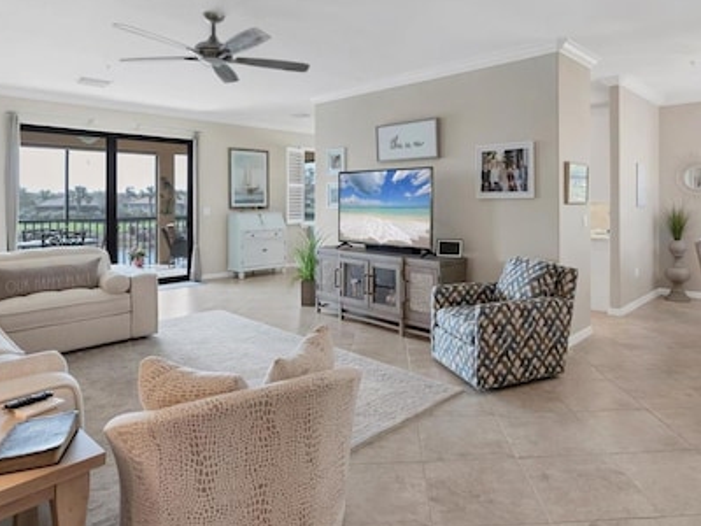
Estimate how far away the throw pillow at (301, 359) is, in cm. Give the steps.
Opposite edges: (267, 373), (335, 355)
Actual size across the view ≈ 24.5 cm
Apparent size = √((335 - 267)² + (373 - 355)²) = 70 px
Focal length ≈ 480 px
Depth = focal length × actual size / apparent size = 480 × 24.5 / 70 = 168.0 cm
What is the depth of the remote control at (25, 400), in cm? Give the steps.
Opposite edges: (4, 408), (53, 392)
Actual size across the view ≈ 16.8 cm
Apparent size = √((53 - 4)² + (408 - 392)²) = 52 px
Depth = focal length × actual size / apparent size = 480 × 16.8 / 52 = 155.1 cm
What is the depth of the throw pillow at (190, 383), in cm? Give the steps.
Opposite edges: (137, 383), (246, 383)
Actual size across the view ≈ 32.1 cm
Apparent size = 246 - 137 = 109 px
Depth = focal length × actual size / apparent size = 480 × 32.1 / 109 = 141.4 cm
